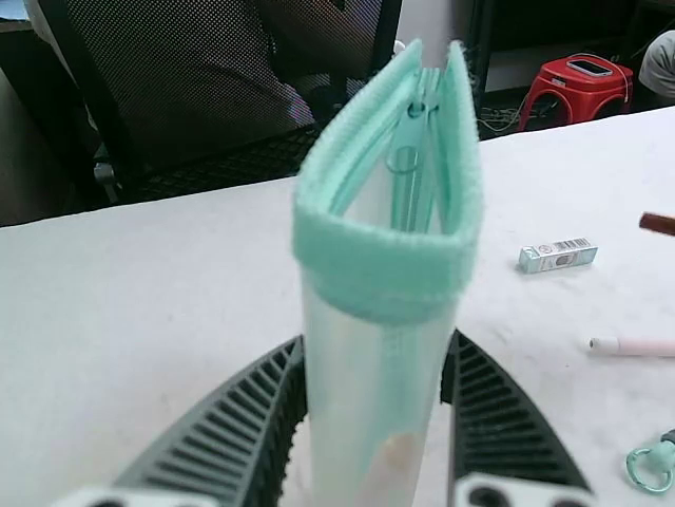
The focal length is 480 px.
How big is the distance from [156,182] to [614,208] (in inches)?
22.51

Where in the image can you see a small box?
(558, 255)

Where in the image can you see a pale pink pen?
[633, 344]

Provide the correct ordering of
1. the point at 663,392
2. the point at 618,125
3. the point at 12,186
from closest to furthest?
the point at 663,392, the point at 618,125, the point at 12,186

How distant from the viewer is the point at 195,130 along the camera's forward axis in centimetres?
62.4

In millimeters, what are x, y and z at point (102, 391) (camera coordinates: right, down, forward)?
(-150, 87, 306)

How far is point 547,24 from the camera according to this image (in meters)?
1.624

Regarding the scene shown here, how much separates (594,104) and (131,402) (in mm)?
1462

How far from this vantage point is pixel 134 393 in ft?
0.994

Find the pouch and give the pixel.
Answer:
(385, 255)

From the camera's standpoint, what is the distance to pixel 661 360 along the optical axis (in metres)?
0.303

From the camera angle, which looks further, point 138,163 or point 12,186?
point 12,186

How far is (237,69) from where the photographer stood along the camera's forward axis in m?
0.577

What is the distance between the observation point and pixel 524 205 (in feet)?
1.496

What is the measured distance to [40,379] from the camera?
0.316 meters

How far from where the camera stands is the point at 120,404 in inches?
11.72

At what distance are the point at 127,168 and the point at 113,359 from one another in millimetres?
415

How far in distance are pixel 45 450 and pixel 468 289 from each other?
0.296 m

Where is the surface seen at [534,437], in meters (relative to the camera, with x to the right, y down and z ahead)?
(0.036, 0.033, 0.088)

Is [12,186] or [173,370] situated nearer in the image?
[173,370]
